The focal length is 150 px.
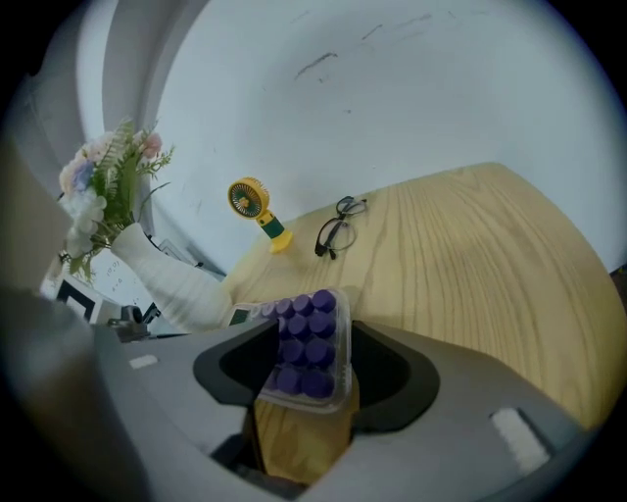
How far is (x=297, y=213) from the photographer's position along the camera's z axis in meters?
0.36

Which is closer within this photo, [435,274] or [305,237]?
[435,274]

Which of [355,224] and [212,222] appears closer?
[355,224]

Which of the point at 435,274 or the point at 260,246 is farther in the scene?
the point at 260,246

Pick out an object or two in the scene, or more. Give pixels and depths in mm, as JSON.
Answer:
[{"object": "small yellow fan", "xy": [257, 211], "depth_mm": 246}]

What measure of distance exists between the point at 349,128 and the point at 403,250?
0.21 metres

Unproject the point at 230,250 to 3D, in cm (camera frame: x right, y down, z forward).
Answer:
(-38.3, 1.0, 62.0)

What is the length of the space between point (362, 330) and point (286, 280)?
144 mm

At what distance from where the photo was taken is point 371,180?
9.60 inches

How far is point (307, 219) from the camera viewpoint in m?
0.32

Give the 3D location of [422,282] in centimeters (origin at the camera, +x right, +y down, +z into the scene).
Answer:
(8.4, 2.7, 9.9)

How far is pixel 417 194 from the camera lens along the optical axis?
176mm

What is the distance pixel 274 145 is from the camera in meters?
0.25

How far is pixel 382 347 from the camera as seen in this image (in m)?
0.06

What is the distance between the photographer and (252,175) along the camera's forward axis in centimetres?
31.8

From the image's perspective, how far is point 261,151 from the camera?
0.888ft

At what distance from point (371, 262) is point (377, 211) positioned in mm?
93

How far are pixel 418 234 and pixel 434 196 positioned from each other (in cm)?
7.6
